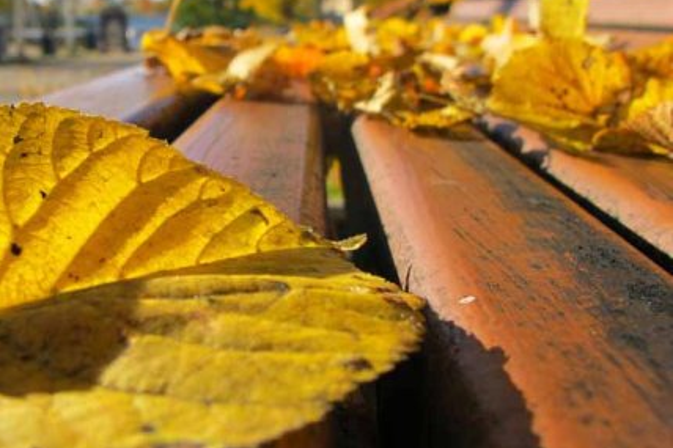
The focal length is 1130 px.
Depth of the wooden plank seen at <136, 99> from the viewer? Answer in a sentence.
The wooden plank seen at <136, 99> has a depth from the camera of 45.0 centimeters.
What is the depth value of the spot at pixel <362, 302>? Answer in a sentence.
The spot at pixel <362, 302> has a depth from the camera of 24.2 centimeters.
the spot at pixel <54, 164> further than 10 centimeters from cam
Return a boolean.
true
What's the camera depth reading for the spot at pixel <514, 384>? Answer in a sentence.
The camera is separated from the spot at pixel <514, 384> by 23.6 centimeters.
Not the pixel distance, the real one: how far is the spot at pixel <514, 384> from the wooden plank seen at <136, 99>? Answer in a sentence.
In the real scene, the spot at pixel <514, 384> and the wooden plank seen at <136, 99> are separated by 24.7 centimeters, point to point.
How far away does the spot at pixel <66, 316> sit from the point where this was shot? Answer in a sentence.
From the lens, the spot at pixel <66, 316> is about 23.7 centimeters away.
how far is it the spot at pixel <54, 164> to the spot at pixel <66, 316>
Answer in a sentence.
A string stretched from the spot at pixel <54, 164> to the spot at pixel <66, 316> would measure 3.6 centimeters.
